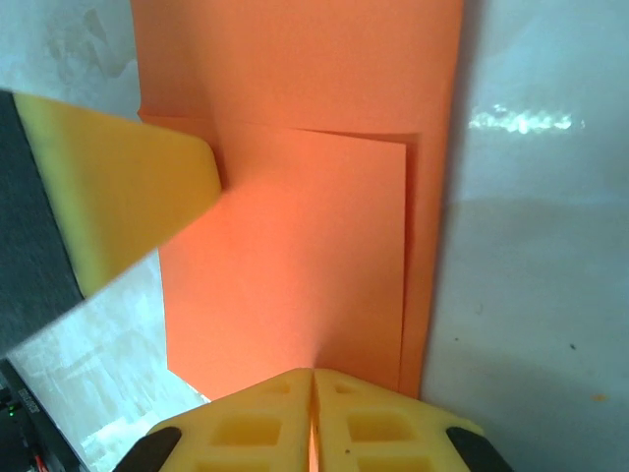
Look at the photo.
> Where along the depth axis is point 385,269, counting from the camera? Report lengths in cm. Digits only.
7.1
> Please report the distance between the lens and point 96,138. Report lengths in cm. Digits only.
6.6
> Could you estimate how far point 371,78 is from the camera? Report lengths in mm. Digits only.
64
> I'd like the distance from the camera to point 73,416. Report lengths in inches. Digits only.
10.6
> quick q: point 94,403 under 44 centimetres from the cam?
yes
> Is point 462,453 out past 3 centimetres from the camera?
yes
